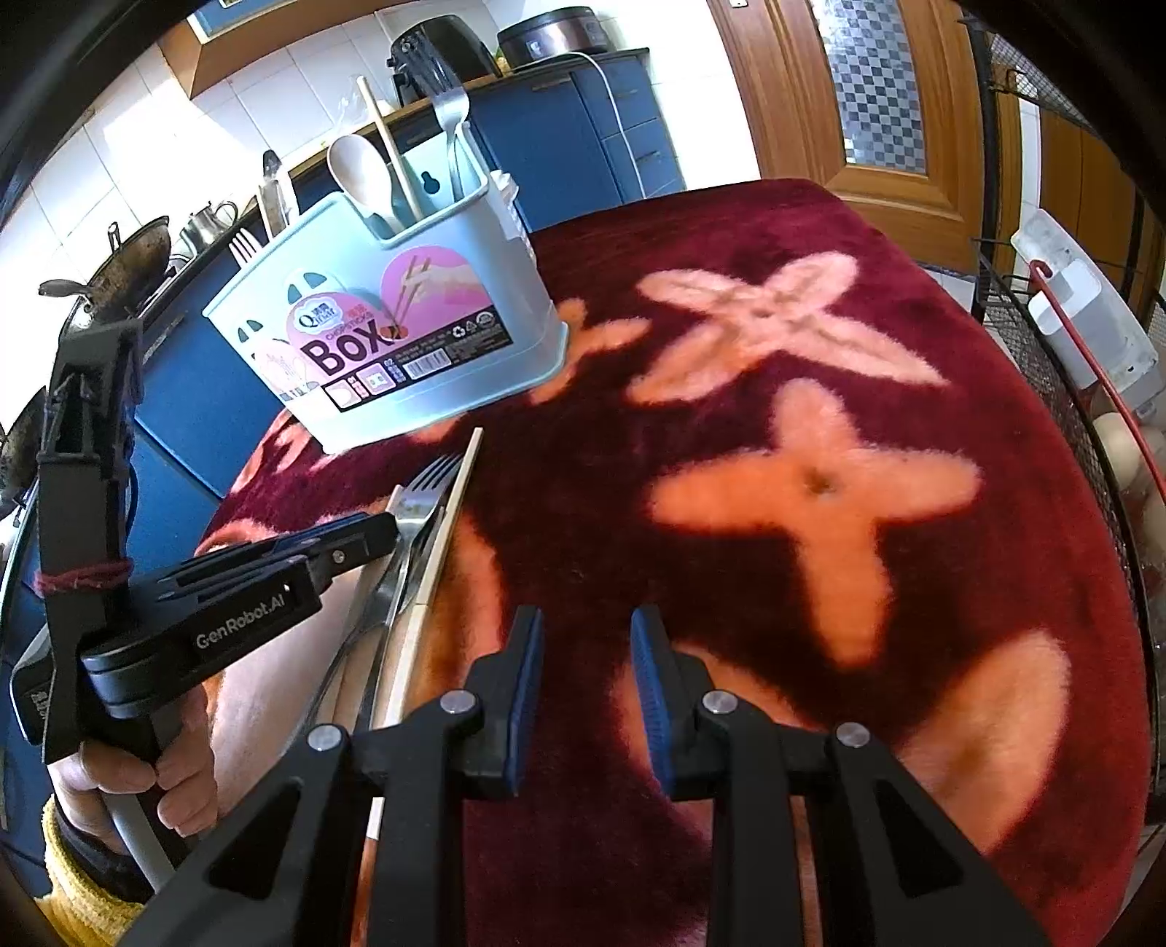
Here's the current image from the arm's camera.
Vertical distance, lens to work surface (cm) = 11.8
